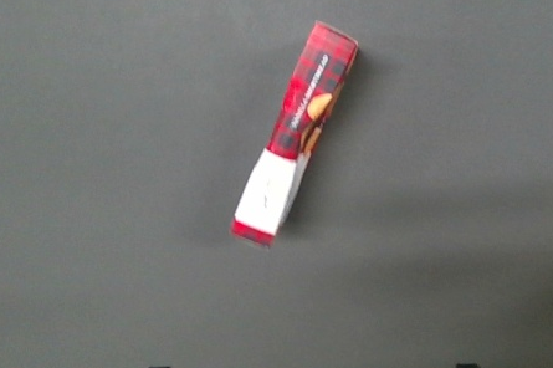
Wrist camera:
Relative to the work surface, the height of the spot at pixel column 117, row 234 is 0 cm.
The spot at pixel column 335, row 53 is 10 cm above the work surface.
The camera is 53 cm above the work surface.
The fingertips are 39 cm off the work surface.
